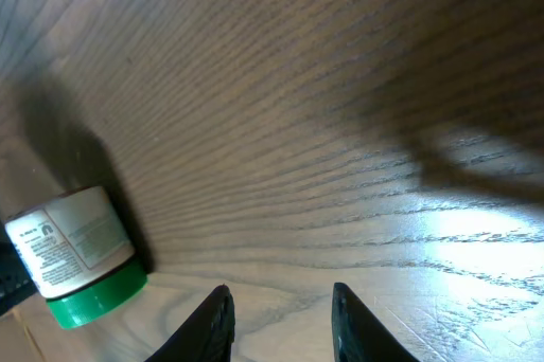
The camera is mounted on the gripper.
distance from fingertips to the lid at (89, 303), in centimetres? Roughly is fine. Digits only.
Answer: 19
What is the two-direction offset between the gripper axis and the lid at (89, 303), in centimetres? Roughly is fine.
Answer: left 13, then down 10
